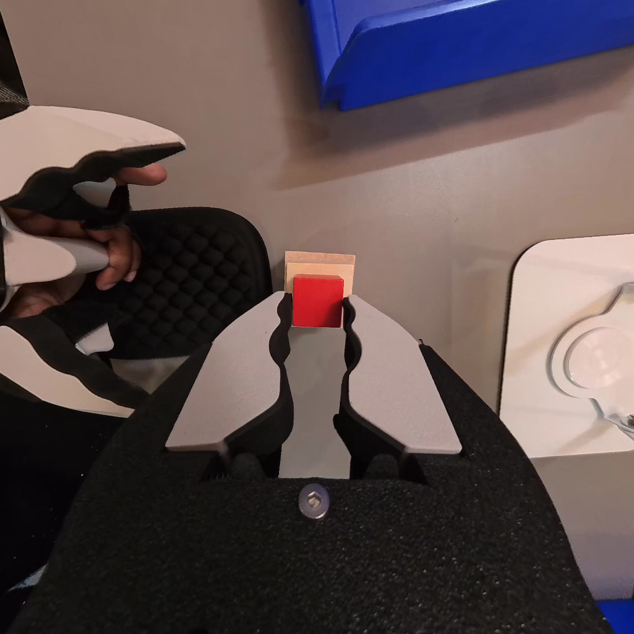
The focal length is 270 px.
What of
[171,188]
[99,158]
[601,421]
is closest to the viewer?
[99,158]

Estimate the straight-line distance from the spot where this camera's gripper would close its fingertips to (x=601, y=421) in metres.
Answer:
0.346

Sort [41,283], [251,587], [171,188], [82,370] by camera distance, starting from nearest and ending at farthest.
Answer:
1. [251,587]
2. [82,370]
3. [41,283]
4. [171,188]

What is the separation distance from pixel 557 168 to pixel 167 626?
337mm

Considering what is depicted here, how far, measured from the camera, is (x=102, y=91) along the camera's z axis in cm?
20.7

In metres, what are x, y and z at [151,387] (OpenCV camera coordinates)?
(-0.166, 0.071, 0.266)

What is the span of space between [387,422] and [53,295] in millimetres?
213

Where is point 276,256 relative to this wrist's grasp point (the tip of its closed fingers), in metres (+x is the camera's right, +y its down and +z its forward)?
(-0.037, -0.045, 0.095)

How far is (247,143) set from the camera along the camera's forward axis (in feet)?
0.714

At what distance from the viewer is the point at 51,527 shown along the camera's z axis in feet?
0.936

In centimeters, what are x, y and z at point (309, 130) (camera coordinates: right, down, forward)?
(-0.6, -15.2, 21.6)

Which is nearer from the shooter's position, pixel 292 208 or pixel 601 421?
pixel 292 208

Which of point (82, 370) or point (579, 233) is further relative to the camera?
point (579, 233)

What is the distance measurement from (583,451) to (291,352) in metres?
0.331

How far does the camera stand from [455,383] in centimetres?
7.9

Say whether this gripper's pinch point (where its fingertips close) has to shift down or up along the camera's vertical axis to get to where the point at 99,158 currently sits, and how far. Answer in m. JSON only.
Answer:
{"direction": "up", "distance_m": 0.054}

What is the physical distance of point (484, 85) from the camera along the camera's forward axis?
21.0cm

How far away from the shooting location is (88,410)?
0.437 ft

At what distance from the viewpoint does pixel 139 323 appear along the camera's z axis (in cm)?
23.3

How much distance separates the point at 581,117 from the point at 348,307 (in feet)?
0.900

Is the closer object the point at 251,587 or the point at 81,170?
the point at 251,587

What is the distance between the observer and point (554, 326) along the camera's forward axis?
0.253 meters

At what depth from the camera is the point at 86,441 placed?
27.7 centimetres

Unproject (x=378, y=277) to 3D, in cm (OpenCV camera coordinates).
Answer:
(5.6, -3.6, 24.5)

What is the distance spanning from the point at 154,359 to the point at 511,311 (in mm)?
345

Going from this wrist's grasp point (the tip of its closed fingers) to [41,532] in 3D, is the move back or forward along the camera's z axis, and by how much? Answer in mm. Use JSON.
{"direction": "forward", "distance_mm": 134}

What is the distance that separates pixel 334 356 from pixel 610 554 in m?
0.428
